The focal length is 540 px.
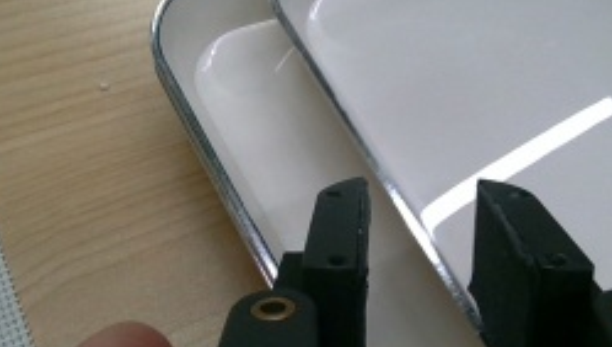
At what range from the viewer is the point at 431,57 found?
0.542 feet

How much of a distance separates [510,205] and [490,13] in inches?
4.36

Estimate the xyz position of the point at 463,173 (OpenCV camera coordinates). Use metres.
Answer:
(0.043, 0.000, 0.141)

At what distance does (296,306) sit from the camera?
0.068 metres

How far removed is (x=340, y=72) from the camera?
0.162m

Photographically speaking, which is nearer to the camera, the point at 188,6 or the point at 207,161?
the point at 207,161

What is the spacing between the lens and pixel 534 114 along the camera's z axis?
0.508 ft

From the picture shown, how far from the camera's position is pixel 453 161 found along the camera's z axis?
5.63 inches

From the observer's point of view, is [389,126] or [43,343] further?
[389,126]

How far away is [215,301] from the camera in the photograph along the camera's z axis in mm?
126

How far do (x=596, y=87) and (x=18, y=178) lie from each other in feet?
0.541

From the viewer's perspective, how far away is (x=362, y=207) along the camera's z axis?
3.47 inches

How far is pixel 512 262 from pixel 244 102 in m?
0.100

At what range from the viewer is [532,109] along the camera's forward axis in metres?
0.155

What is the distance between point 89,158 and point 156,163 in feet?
0.054

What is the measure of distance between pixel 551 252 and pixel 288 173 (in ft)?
0.280

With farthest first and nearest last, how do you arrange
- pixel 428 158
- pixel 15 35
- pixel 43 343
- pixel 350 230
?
pixel 15 35 → pixel 428 158 → pixel 43 343 → pixel 350 230

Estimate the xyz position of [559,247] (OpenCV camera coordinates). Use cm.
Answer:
(3.6, 1.0, 7.1)

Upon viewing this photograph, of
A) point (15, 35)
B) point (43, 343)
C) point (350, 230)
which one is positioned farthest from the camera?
point (15, 35)

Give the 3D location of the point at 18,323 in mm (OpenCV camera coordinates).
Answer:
(-61, 32, 121)

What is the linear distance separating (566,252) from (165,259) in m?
0.093

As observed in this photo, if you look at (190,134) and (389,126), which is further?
(389,126)

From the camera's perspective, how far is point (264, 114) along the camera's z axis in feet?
0.508
